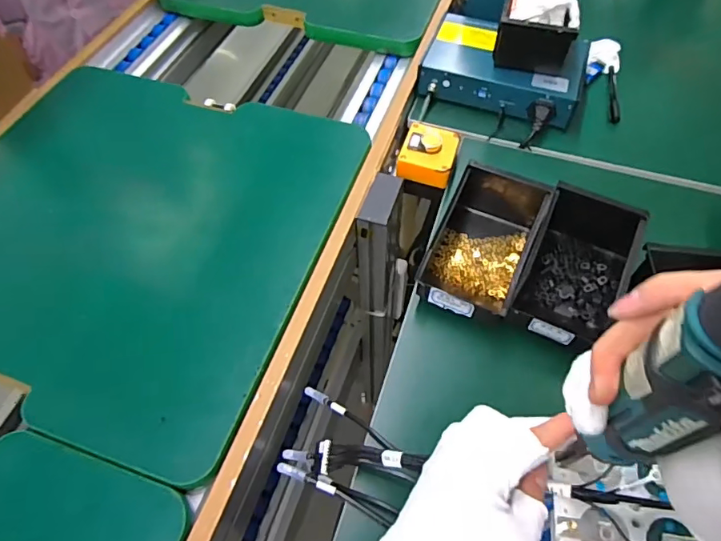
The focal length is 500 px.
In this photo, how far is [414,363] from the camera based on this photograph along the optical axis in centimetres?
54.3

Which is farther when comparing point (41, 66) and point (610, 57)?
point (41, 66)

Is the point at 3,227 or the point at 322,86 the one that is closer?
the point at 3,227

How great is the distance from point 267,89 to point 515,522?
124.2 centimetres

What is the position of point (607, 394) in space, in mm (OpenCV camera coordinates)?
(113, 57, 228)

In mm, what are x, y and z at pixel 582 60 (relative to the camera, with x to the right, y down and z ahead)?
(327, -310, 732)

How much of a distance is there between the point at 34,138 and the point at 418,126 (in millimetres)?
523

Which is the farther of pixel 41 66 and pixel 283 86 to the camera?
pixel 283 86

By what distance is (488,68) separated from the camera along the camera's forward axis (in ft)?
2.372

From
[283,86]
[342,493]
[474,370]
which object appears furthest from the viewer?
[283,86]

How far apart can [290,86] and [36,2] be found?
1.926 ft

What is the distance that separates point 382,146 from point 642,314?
1.682 ft

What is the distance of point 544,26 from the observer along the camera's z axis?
0.656m

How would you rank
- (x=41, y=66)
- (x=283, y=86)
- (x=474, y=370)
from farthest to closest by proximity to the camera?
(x=283, y=86) > (x=41, y=66) > (x=474, y=370)

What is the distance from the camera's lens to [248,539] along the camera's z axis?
0.713m

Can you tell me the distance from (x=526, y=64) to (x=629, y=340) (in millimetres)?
597

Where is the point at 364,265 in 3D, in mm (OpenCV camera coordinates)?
(6, -7, 693)

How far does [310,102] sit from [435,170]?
1.546 metres

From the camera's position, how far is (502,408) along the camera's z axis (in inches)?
20.47

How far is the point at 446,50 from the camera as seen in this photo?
0.747 metres

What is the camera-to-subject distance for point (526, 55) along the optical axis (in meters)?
0.705

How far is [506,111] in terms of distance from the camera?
2.391 ft

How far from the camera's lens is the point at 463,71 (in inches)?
28.38
